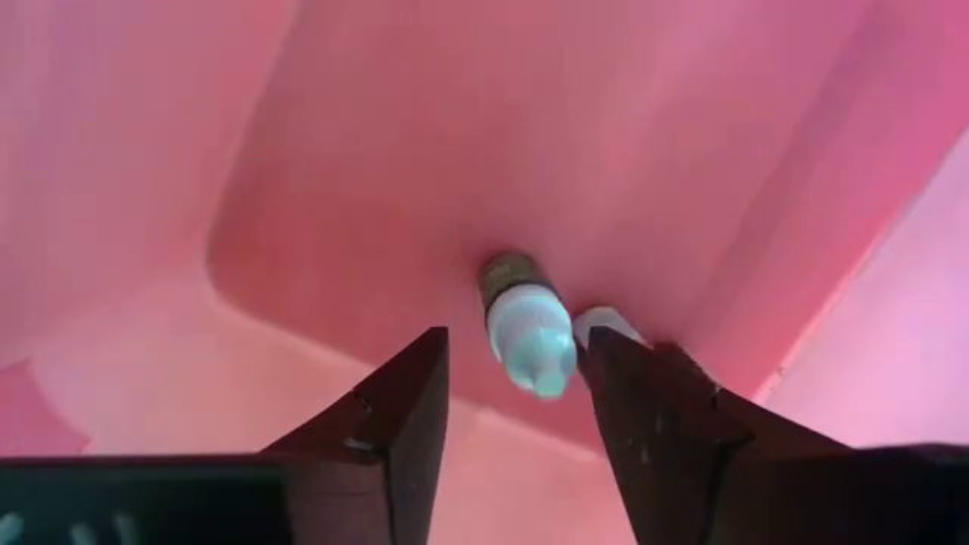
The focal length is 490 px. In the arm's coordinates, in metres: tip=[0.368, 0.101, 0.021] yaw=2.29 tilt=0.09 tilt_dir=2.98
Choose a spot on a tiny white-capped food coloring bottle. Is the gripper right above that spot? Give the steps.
Tiny white-capped food coloring bottle: at (529, 324)
Going straight down, the gripper lands at: (531, 357)
Error right in the image ≈ -0.002 m
Error up in the image ≈ 0.011 m
Image right, in the arm's axes = (cos(yaw), sin(yaw)) = (cos(2.29), sin(2.29)) = (-0.659, 0.752)
Image up, in the arm's axes = (-sin(yaw), cos(yaw)) = (-0.752, -0.659)
Move = error right * image right + error up * image up = -0.002 * (-0.659, 0.752) + 0.011 * (-0.752, -0.659) = (-0.007, -0.009) m
New position = tip + move = (0.368, 0.101) + (-0.007, -0.009) = (0.361, 0.092) m
Distance to move = sqrt((-0.007)^2 + (-0.009)^2) = 0.011 m
Lined up (within 0.02 m)? 0.011 < 0.02, so yes
